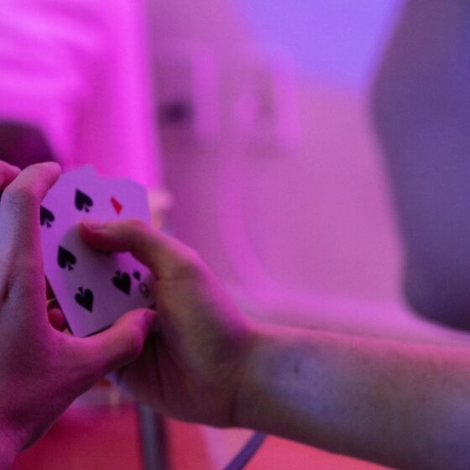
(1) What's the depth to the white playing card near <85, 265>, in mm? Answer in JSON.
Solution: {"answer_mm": 452}
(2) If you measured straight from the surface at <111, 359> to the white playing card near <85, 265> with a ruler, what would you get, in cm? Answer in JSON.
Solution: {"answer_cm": 6.4}
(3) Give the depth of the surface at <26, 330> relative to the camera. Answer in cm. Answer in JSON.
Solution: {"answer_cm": 37.0}
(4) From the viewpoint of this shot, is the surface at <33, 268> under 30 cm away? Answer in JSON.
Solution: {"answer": false}
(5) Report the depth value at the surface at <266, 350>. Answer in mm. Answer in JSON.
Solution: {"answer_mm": 479}
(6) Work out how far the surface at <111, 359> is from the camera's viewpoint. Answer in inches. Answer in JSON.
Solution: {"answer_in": 16.0}
